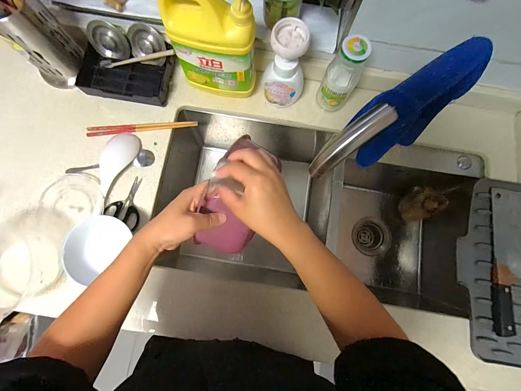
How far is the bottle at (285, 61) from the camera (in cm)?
49.3
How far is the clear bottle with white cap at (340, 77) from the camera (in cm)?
49.4
